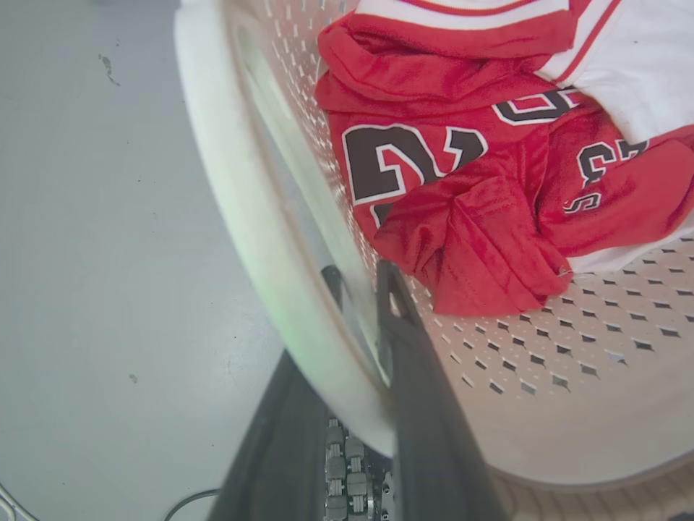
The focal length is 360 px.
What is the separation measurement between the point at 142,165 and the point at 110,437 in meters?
0.34

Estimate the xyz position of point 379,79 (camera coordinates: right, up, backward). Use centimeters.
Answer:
(1.8, 10.0, -19.2)

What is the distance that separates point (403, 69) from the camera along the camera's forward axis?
19.1 cm

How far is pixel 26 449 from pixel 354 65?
625 mm

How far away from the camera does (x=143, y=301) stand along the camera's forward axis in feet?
1.37

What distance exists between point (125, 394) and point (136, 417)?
0.03 metres

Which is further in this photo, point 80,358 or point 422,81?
point 80,358

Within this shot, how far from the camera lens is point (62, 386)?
449 mm

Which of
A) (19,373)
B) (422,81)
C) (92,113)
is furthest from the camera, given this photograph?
(19,373)

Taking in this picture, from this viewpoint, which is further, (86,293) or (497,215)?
(86,293)

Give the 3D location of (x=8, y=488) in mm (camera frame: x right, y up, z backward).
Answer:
(-461, -311, -484)

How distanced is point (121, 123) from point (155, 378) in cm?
29.0

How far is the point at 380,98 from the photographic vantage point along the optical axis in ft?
0.64

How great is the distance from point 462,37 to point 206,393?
0.44 metres

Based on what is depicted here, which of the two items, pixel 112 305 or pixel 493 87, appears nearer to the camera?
pixel 493 87

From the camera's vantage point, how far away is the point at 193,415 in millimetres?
443

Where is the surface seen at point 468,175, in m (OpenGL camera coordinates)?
(0.076, 0.054, -0.218)

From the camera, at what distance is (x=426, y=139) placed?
0.20 m

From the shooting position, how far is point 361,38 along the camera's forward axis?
0.647 feet

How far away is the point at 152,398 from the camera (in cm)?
44.2

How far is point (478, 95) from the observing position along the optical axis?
20.2 centimetres

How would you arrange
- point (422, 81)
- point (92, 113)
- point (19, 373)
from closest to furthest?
point (422, 81) < point (92, 113) < point (19, 373)

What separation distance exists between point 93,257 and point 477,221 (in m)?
0.41
